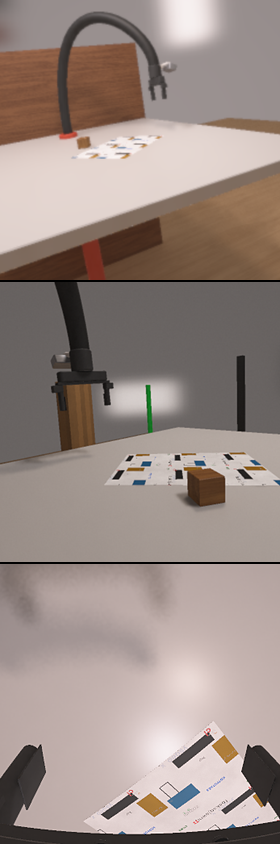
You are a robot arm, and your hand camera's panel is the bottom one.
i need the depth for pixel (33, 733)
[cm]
~25.3 centimeters

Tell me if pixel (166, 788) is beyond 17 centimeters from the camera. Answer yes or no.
Yes

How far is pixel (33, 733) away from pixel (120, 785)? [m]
~0.118 meters

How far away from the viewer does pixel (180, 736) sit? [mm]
~269 millimeters

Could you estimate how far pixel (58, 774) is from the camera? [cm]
~27.1 centimeters

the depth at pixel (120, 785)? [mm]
~283 millimeters

